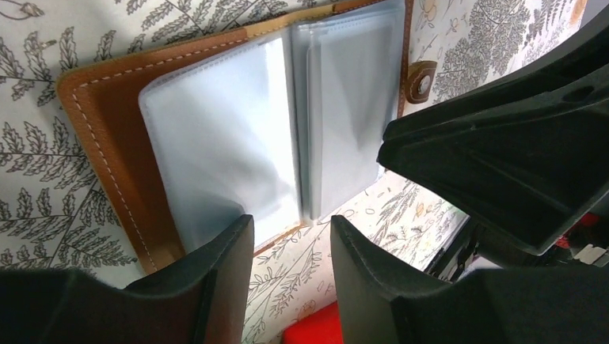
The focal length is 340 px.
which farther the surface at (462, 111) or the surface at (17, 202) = surface at (462, 111)
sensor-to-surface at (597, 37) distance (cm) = 14
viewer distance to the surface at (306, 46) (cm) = 13
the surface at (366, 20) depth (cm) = 14
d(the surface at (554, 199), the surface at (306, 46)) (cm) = 11
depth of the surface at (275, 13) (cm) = 12
